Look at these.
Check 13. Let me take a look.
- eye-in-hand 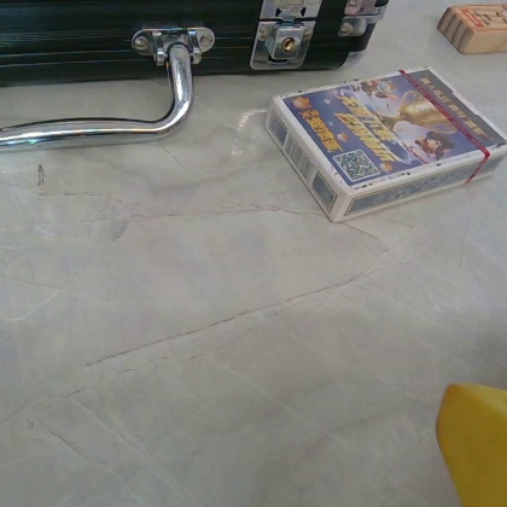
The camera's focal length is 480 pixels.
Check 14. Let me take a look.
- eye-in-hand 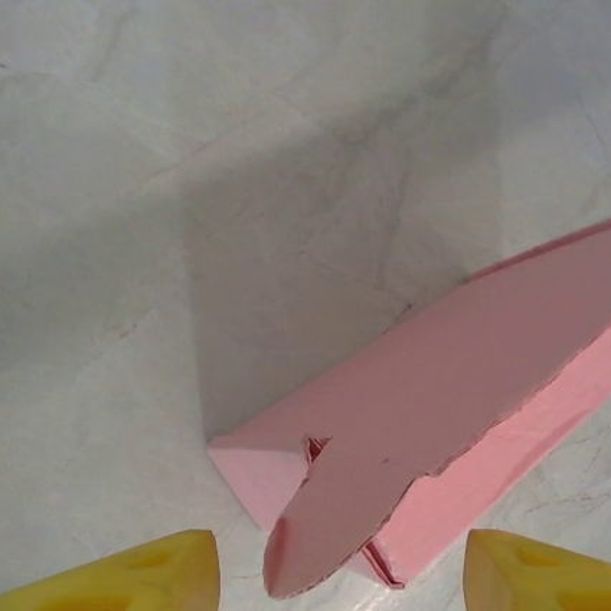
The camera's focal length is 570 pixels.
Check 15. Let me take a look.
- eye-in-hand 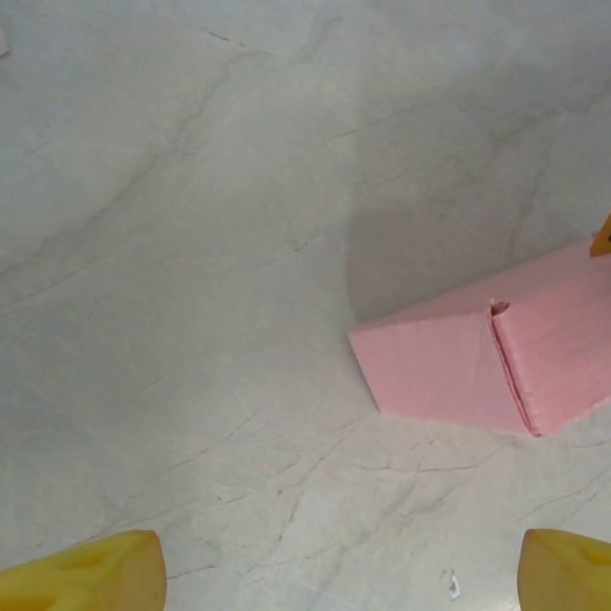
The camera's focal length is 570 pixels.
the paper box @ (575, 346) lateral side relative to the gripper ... Right
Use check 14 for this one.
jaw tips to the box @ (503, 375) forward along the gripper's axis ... 4.0 cm
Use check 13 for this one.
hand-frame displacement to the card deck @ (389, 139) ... 7.9 cm right; 2.3 cm up; 12.2 cm forward
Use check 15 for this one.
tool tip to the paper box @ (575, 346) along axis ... 8.3 cm
